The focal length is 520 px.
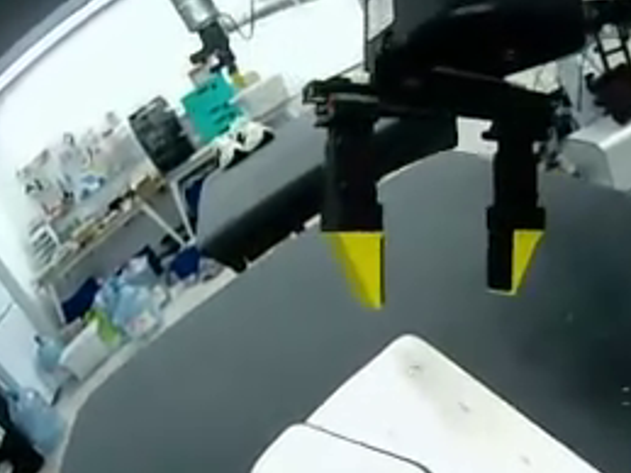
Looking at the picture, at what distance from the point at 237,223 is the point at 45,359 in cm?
357.3

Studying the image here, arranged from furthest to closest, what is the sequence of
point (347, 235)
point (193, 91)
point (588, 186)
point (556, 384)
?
1. point (193, 91)
2. point (588, 186)
3. point (556, 384)
4. point (347, 235)

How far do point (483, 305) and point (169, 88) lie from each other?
16.260 feet

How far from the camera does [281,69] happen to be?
15.242 feet

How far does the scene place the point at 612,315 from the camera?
11.06 inches

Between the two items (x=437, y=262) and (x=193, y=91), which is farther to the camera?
(x=193, y=91)

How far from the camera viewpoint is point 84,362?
3.792 m

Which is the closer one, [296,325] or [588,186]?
[588,186]

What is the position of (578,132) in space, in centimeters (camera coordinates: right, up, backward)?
(95.6, 43.7, -175.6)

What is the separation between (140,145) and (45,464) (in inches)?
109.16

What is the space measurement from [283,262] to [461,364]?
0.396 m

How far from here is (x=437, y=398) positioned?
0.228 metres

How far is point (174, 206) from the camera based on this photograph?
4.636 metres

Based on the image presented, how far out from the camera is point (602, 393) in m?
0.235

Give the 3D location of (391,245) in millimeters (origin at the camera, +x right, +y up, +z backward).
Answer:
(80, -9, -548)

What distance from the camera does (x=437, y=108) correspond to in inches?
9.15

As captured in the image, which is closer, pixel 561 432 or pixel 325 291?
pixel 561 432

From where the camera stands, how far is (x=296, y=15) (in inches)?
179.27

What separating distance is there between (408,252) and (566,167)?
1.656m

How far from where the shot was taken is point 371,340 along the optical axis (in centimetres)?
41.0

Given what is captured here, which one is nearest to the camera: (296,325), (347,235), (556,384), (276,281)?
(347,235)

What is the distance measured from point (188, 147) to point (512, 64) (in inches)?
182.47

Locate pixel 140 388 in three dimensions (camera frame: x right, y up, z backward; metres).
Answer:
(-0.234, -0.181, -0.622)
